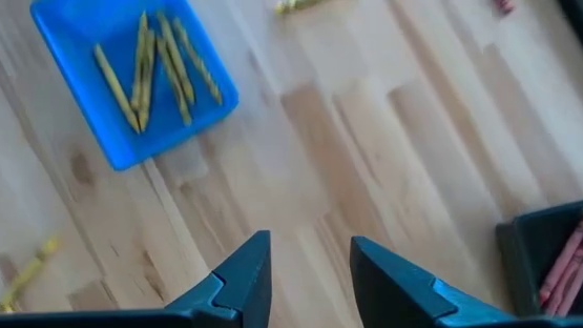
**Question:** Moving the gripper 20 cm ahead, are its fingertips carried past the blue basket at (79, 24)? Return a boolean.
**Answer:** false

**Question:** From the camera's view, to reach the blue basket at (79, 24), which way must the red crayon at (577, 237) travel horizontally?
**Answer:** left

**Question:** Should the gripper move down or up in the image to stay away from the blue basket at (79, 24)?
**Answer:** down

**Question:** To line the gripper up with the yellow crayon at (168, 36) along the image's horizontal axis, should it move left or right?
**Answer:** left

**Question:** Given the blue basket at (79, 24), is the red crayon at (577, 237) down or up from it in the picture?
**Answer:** down

